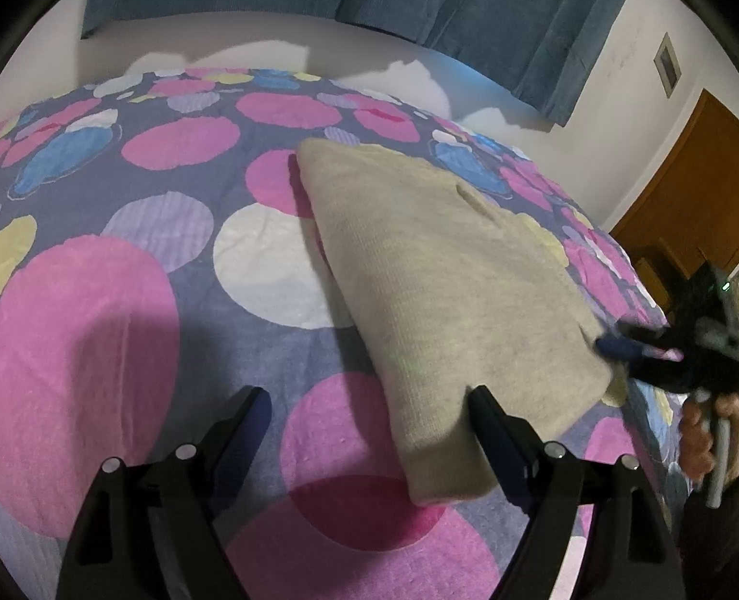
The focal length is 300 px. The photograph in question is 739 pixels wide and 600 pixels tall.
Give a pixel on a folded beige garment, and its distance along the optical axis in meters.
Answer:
[439,284], 0.137 meters

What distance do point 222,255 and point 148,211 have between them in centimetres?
7.4

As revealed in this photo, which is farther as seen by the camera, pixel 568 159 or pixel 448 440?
pixel 568 159

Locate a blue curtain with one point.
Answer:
(463, 19)

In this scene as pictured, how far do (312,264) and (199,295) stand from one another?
0.068m

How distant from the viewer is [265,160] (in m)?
0.230

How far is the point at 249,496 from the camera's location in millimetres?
81

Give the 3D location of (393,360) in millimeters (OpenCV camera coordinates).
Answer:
(10, 25, 118)

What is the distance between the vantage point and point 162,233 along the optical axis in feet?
0.474

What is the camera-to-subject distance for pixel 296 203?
8.07 inches

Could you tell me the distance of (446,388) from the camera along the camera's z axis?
110 millimetres

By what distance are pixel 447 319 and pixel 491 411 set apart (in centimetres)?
4.7

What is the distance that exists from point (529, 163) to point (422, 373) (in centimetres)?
89.9

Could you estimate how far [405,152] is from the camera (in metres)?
0.350

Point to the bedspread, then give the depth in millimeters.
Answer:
[126, 323], 104 millimeters

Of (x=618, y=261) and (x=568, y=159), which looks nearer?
(x=618, y=261)

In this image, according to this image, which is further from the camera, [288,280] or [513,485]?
[288,280]

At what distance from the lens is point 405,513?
0.092 meters

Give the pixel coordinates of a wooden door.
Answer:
[695,178]

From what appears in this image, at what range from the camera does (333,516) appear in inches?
3.35

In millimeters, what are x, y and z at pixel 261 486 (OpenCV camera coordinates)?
(-39, 67, 85)
